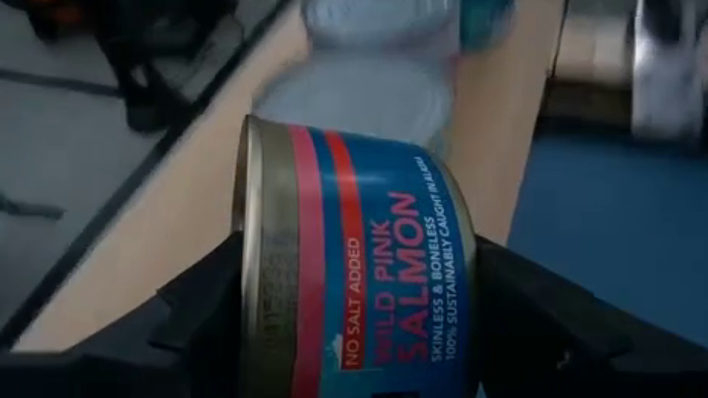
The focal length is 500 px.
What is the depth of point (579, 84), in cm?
45.6
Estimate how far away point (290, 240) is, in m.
0.083
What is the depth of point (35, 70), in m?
2.421
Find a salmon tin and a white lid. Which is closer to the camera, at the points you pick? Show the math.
Salmon tin: pixel (351, 215), depth ≈ 8.8 cm
White lid: pixel (376, 95), depth ≈ 19.7 cm
Compare the depths: 8.8 < 19.7
Closer: salmon tin
